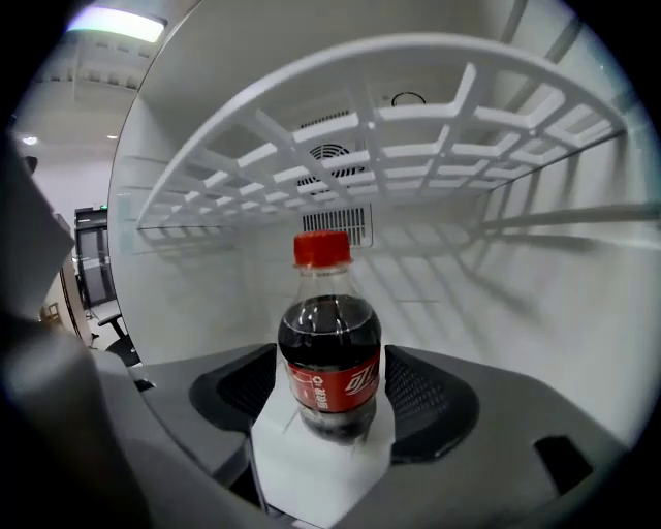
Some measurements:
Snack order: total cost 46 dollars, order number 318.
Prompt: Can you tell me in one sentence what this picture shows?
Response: A small plastic bottle of dark soda with a red cap and red label stands between two black gripper fingers, with a white slatted rack above it inside a white compartment.

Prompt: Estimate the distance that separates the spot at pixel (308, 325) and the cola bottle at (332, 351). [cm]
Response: 1.5 cm.

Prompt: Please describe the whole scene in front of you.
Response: I'm looking into a white, fridge-like compartment with a white slatted rack overhead and vents in the back wall. A bottle of dark drink with a red cap and label stands between my black gripper fingers. Off to the left, outside the compartment, I can see part of a room with a bright ceiling light and a dark chair.

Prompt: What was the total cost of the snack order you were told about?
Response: 46 dollars

